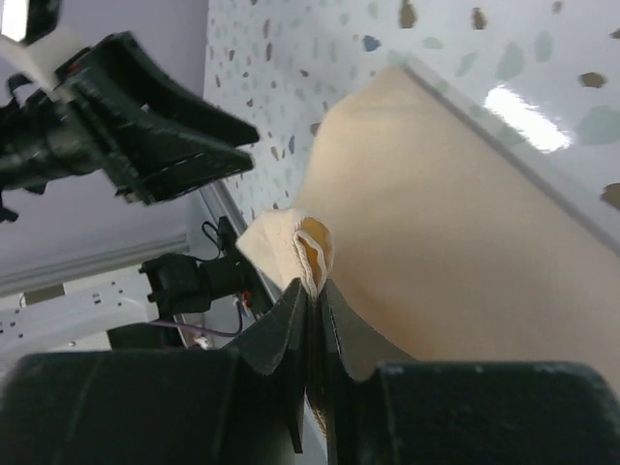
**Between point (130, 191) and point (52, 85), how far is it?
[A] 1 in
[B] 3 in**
[B]

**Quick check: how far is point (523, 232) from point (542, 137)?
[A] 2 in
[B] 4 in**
[A]

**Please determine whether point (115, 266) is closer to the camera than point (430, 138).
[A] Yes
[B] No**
[B]

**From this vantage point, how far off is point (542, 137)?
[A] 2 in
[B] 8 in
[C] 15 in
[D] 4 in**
[B]

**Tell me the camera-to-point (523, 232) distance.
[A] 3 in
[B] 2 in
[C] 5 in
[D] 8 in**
[D]

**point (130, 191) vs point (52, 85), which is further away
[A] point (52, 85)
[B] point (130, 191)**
[B]

